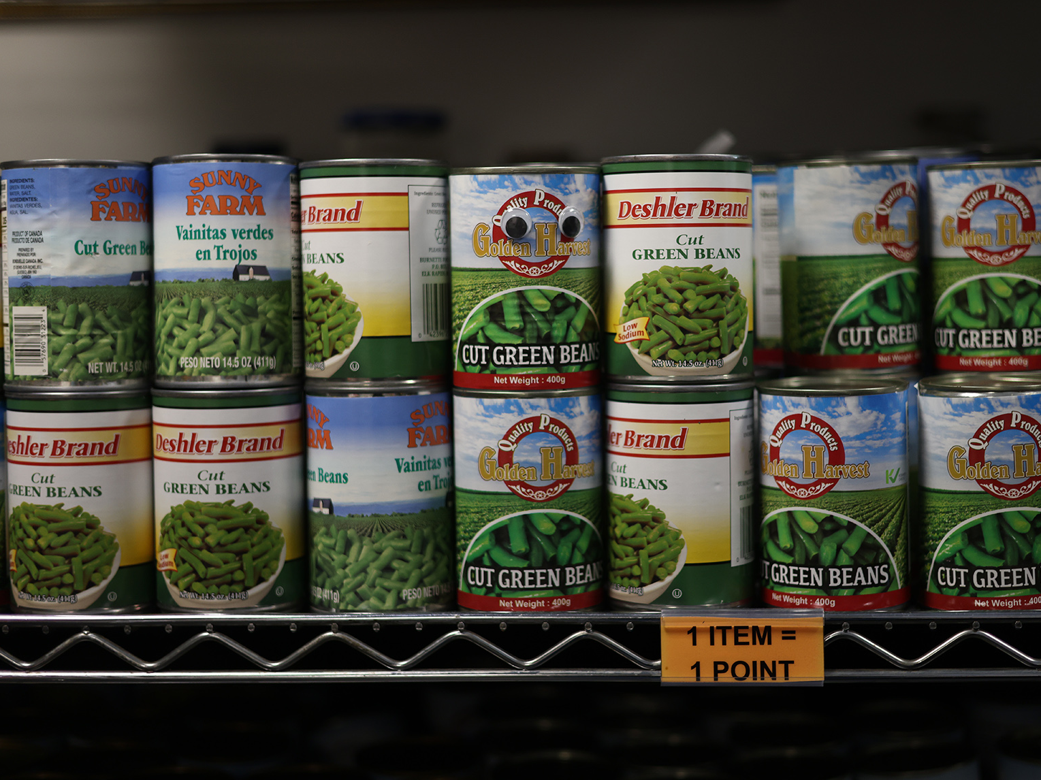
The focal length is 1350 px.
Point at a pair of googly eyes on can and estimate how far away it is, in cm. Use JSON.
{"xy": [525, 225], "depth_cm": 65.7}
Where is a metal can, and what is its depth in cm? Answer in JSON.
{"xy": [996, 491], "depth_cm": 65.0}
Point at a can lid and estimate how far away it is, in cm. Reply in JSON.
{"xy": [528, 169], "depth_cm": 65.6}
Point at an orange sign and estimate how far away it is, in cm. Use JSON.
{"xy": [745, 648], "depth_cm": 63.9}
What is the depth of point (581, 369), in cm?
67.1
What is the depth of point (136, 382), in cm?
69.6
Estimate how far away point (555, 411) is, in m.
0.67
